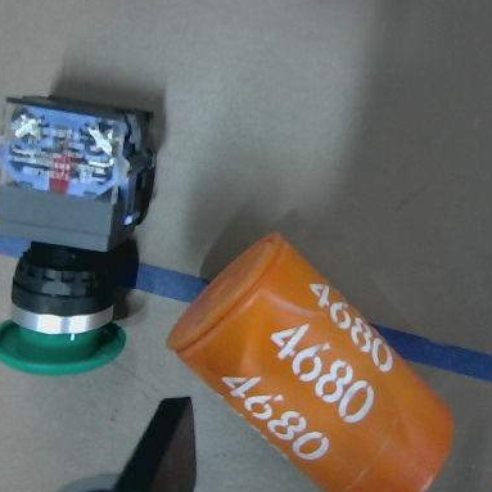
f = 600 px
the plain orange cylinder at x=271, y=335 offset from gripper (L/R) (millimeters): 26 left
